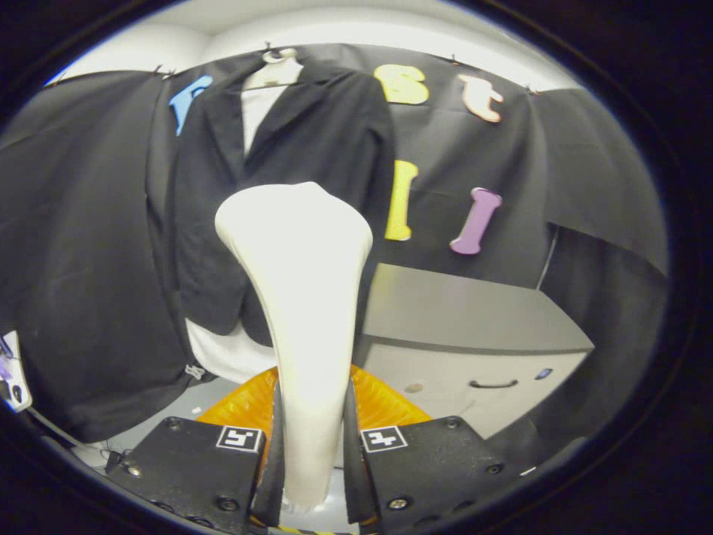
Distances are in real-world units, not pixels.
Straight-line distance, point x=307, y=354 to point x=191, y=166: 28 centimeters.
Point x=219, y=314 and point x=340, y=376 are 21 centimeters apart.
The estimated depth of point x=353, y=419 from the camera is 8 centimeters.
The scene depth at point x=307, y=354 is 11 centimeters.
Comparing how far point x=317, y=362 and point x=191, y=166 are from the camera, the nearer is point x=317, y=362.
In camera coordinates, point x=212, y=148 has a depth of 21 centimeters.
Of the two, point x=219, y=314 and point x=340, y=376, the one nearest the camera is point x=340, y=376.
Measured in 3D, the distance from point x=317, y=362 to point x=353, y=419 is 4 centimeters.
